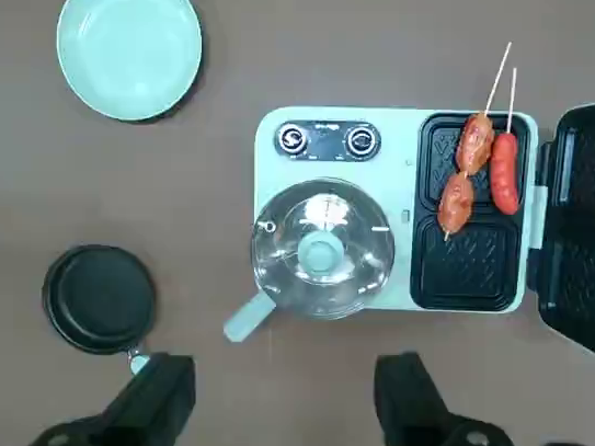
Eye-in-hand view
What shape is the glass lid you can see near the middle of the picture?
Round
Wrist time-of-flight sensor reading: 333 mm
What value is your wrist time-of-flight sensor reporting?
My wrist time-of-flight sensor is reporting 333 mm.
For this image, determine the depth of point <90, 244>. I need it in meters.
Roughly 0.627 metres.
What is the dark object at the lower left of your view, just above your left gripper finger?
A small black frying pan
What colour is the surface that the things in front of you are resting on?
Brown
